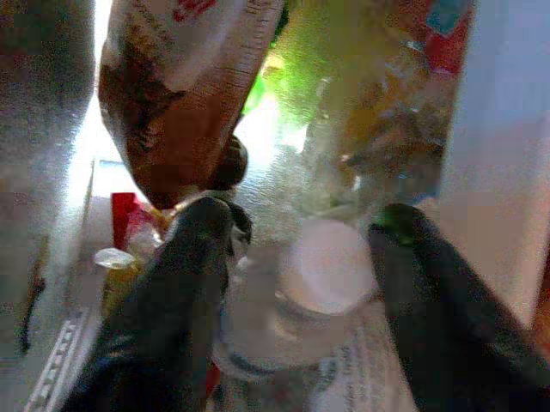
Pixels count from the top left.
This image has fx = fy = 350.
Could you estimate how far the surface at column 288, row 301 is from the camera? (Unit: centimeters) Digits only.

9.9

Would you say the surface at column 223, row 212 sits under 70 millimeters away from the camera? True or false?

False.

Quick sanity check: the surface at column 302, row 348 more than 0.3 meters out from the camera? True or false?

False.

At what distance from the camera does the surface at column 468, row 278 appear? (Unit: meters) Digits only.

0.066

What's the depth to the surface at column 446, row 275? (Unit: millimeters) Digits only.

68

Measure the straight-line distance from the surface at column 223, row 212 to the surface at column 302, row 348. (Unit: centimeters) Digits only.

5.3

